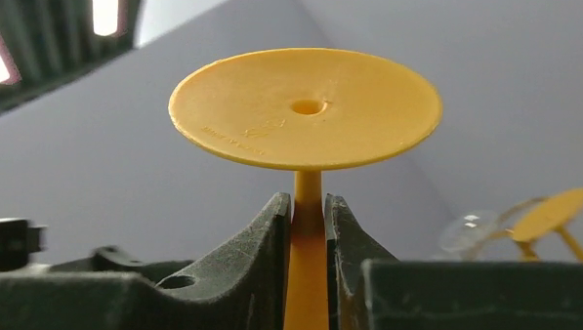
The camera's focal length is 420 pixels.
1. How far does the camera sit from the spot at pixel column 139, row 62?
The distance between the lens and the spot at pixel column 139, row 62 is 855 mm.
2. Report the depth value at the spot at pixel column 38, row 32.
In this image, the depth of the spot at pixel column 38, row 32 is roughly 2702 mm.
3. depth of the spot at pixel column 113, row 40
The camera is separated from the spot at pixel column 113, row 40 by 3280 mm.
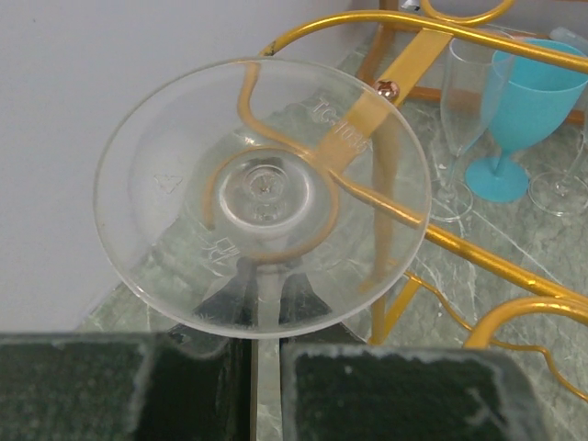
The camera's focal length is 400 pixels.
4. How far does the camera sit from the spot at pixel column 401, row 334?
The distance between the lens and the spot at pixel column 401, row 334 is 411 mm.
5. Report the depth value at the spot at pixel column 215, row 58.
In this image, the depth of the spot at pixel column 215, row 58 is roughly 475 mm.
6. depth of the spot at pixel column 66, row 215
The camera is separated from the spot at pixel column 66, row 215 by 413 mm.
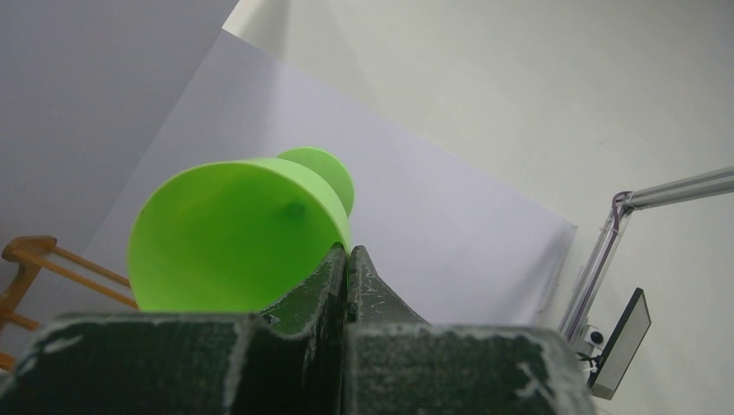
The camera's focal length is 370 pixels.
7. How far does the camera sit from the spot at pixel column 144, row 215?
The distance between the lens and the spot at pixel column 144, row 215 is 147 mm.
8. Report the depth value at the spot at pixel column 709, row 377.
In this image, the depth of the spot at pixel column 709, row 377 is roughly 1004 mm.
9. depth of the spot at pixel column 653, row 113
The camera is separated from the spot at pixel column 653, row 113 by 1074 mm.
